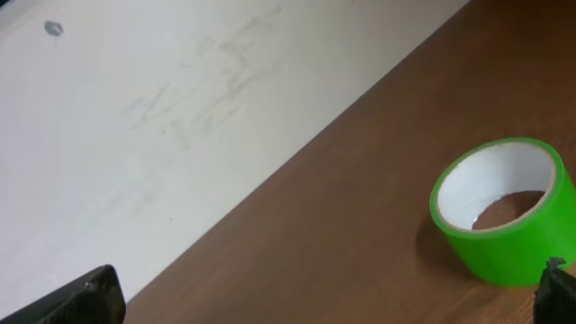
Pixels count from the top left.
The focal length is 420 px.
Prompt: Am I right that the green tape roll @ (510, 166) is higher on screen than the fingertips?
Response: yes

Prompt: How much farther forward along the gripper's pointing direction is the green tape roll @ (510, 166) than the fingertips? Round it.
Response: 20 cm

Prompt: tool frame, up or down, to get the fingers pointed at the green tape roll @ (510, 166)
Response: down

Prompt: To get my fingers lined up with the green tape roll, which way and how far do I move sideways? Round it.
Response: 13 cm right

